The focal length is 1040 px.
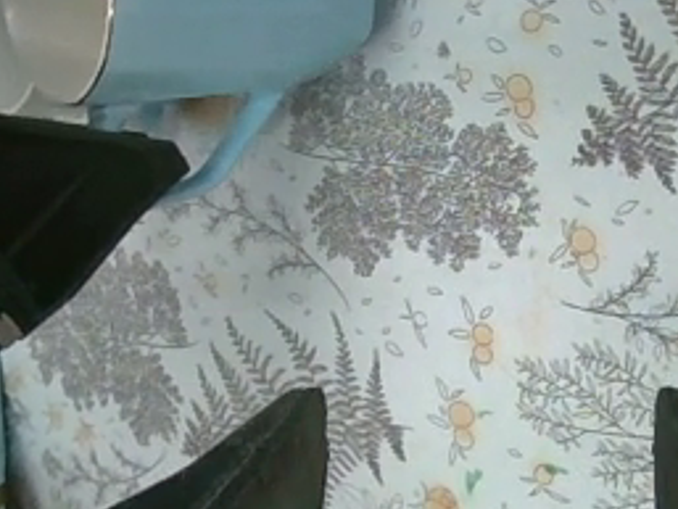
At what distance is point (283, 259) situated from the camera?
47.4 cm

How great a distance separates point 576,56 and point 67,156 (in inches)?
6.67

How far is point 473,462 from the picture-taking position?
41.2 cm

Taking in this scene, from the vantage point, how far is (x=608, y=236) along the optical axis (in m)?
0.35

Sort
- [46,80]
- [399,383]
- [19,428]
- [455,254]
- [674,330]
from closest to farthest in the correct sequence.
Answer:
1. [674,330]
2. [46,80]
3. [455,254]
4. [399,383]
5. [19,428]

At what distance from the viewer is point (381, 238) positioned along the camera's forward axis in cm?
42.9

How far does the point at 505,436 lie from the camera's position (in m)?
0.40

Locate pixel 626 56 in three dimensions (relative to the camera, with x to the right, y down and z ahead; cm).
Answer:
(9.6, -6.6, 33.8)

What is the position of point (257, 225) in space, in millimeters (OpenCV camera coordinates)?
(-36, -13, 483)

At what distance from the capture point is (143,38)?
334mm

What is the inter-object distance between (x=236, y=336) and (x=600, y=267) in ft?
0.68

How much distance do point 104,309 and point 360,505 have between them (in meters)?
0.20

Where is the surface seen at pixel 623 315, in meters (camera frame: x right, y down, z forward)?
(0.100, 0.021, 0.353)

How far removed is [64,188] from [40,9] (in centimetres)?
7.5

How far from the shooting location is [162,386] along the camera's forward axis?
1.821 feet

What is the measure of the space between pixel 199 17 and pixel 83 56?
0.133 feet

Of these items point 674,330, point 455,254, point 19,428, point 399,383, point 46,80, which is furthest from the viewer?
point 19,428

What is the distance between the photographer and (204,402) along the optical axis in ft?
1.74

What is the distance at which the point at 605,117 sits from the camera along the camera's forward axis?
13.65 inches

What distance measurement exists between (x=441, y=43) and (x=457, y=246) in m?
0.08

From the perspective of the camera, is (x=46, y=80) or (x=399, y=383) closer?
(x=46, y=80)

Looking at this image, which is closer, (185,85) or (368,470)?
(185,85)

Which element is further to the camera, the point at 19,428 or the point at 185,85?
the point at 19,428
